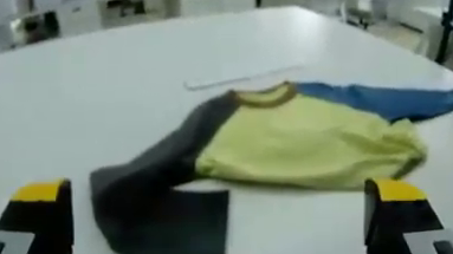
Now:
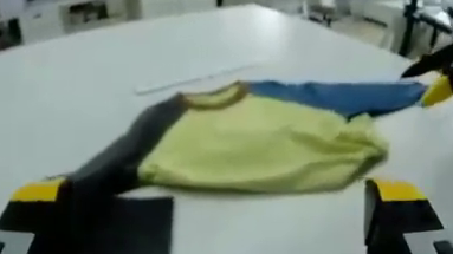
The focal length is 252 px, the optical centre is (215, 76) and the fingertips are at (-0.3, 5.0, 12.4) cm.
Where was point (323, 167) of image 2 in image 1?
[369, 166]
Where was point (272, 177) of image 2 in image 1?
[324, 174]
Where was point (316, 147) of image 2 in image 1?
[364, 147]
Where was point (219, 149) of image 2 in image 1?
[273, 146]
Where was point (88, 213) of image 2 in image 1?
[143, 204]
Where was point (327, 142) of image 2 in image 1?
[374, 142]
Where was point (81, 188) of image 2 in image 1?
[137, 180]
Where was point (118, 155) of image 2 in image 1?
[174, 148]
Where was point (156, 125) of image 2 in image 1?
[209, 121]
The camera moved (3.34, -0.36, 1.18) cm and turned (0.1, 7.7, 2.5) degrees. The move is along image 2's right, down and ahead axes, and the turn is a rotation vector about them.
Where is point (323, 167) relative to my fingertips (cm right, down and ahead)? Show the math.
Match in image 1: (369, 166)
Lens distortion: too large to triangulate
Depth by eye ≈ 27.4 cm
Right of the camera ≈ 13.2 cm
Down from the camera ≈ 11.1 cm
From the fingertips = (right, down, depth) - fingertips = (13.2, 11.1, 27.4) - (-0.3, 5.0, 12.4) = (13.5, 6.1, 15.0) cm
Is that point where the fingertips would close? no
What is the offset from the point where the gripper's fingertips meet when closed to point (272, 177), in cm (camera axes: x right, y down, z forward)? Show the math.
Match in image 1: (324, 174)
Lens distortion: too large to triangulate
Depth by eye ≈ 26.5 cm
Right of the camera ≈ 6.5 cm
Down from the camera ≈ 11.5 cm
From the fingertips = (right, down, depth) - fingertips = (6.5, 11.5, 26.5) - (-0.3, 5.0, 12.4) = (6.8, 6.5, 14.1) cm
Is that point where the fingertips would close? no
